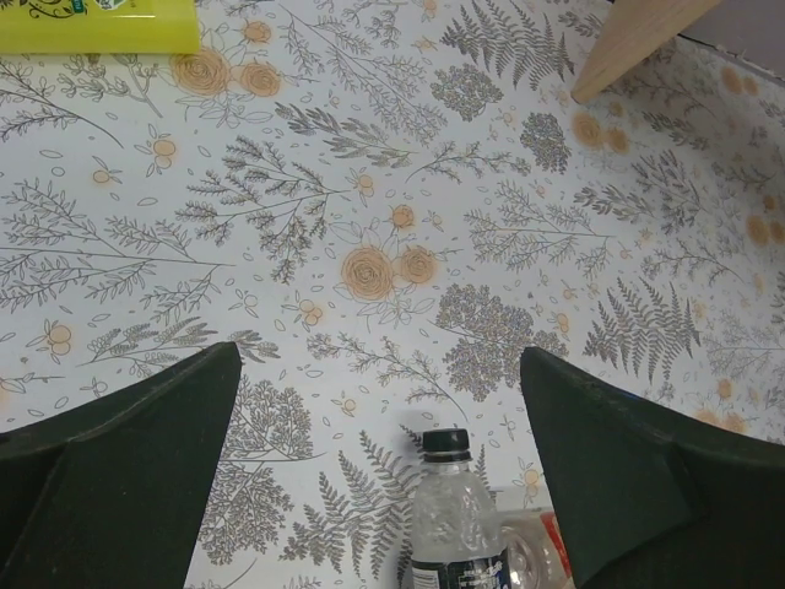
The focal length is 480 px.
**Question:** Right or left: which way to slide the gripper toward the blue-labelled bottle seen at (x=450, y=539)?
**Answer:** right

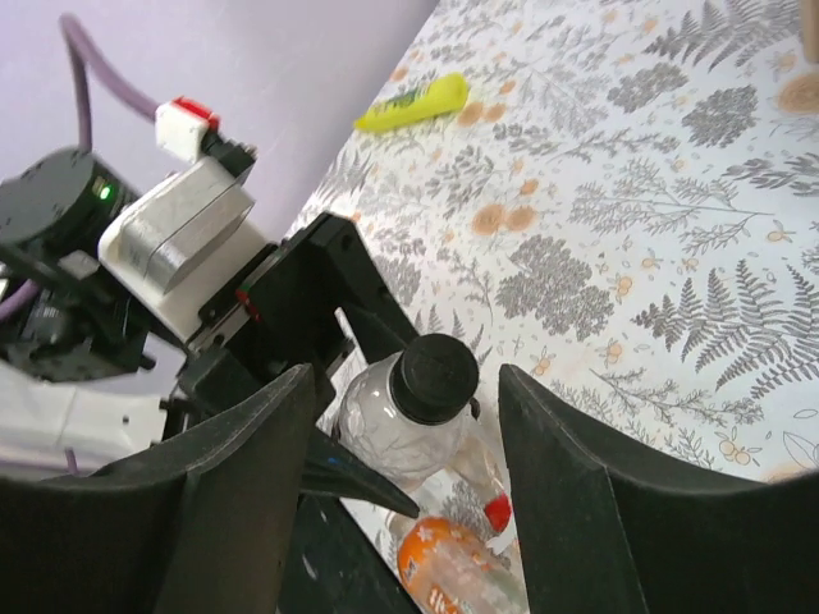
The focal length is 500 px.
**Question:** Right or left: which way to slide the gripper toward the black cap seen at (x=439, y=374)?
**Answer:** right

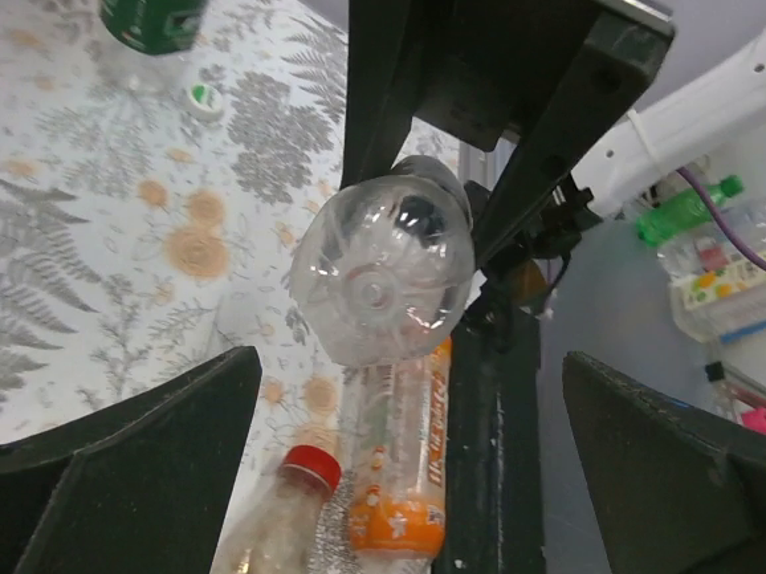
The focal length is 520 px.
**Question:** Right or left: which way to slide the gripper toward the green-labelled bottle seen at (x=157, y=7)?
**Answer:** left

